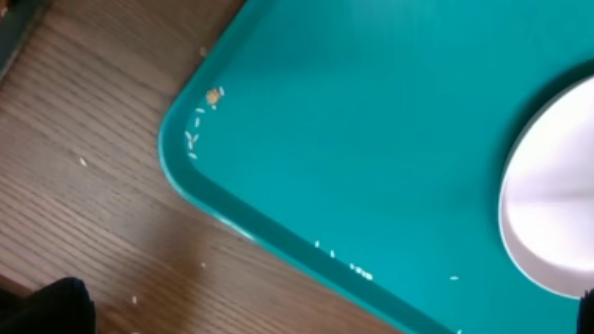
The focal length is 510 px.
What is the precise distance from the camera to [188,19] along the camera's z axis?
1.027 ft

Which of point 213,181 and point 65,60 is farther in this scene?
point 213,181

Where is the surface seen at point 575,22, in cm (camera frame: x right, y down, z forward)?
(18.8, -9.7, 32.1)

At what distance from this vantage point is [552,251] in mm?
396

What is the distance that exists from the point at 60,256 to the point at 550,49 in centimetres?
37.0

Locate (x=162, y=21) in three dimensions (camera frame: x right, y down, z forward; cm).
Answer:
(-8.2, -9.0, 31.3)

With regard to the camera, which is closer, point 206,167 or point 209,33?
point 209,33

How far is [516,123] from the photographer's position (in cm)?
34.9

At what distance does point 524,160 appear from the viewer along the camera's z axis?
359 mm

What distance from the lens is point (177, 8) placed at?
310 millimetres

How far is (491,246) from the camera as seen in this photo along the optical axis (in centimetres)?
39.1

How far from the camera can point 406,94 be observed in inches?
13.26

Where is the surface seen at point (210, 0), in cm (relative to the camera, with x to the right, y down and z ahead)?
(-5.2, -10.2, 30.9)

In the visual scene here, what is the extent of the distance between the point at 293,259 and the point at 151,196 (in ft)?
0.356

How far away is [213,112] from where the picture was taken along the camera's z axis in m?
0.336

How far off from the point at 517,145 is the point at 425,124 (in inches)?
2.69

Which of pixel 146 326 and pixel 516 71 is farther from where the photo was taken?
pixel 146 326

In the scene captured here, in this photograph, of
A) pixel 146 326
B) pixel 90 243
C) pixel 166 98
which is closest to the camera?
pixel 166 98

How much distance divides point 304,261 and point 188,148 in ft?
0.380

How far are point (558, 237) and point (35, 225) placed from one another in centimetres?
38.6

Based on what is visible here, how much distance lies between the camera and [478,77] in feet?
1.096

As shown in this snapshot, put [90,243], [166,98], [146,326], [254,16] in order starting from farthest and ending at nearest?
1. [146,326]
2. [90,243]
3. [166,98]
4. [254,16]

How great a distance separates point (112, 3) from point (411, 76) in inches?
7.57
